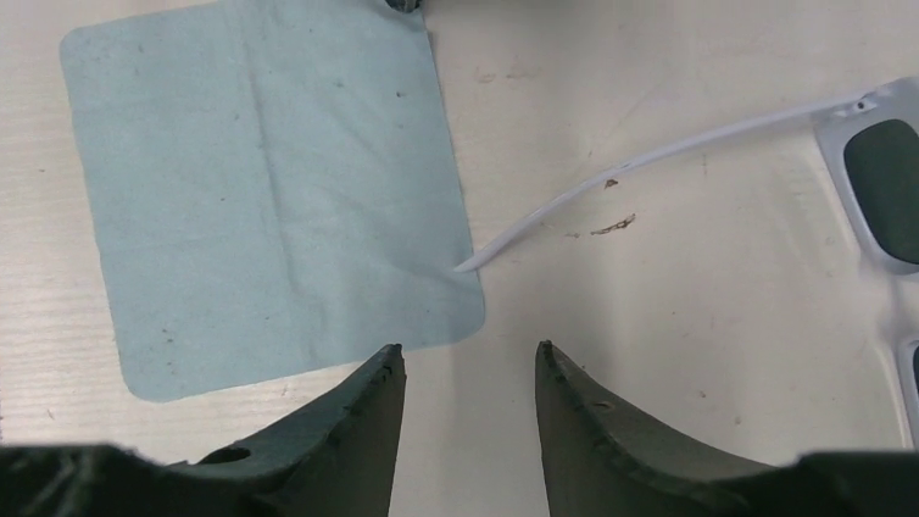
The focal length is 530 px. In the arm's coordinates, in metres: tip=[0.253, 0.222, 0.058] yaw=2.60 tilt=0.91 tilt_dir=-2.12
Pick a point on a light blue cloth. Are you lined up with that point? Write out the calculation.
Light blue cloth: at (283, 235)
Where the gripper would land if lowered straight down: (468, 348)
Offset right in the image ~ -0.068 m
Offset up in the image ~ 0.041 m
Image right, in the arm's axes = (cos(yaw), sin(yaw)) = (cos(2.60), sin(2.60)) = (-0.857, 0.516)
Image up, in the arm's axes = (-sin(yaw), cos(yaw)) = (-0.516, -0.857)
Move = offset right * image right + offset up * image up = -0.068 * (-0.857, 0.516) + 0.041 * (-0.516, -0.857) = (0.037, -0.070) m
Target = tip + move = (0.253, 0.222) + (0.037, -0.070) = (0.290, 0.152) m
Distance to move = sqrt(0.037**2 + (-0.070)**2) = 0.079 m
Lined up (within 0.02 m)? 0.079 >= 0.02, so no
